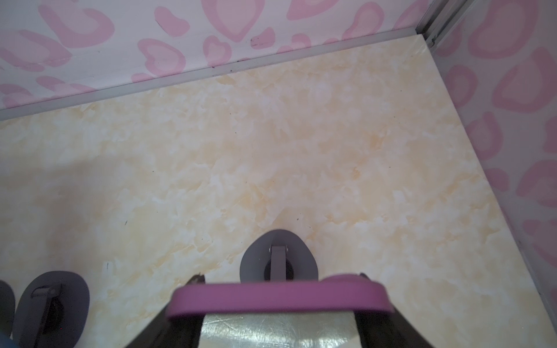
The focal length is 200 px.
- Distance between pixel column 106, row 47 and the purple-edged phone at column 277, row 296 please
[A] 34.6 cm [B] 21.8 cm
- A
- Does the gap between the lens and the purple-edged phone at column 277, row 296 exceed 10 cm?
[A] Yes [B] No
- B
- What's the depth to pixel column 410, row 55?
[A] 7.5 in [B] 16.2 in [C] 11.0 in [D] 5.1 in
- C
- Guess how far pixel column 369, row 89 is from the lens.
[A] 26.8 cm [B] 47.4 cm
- A
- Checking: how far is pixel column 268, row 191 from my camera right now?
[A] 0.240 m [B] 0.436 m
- A
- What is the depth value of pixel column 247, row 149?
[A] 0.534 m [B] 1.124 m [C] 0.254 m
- C
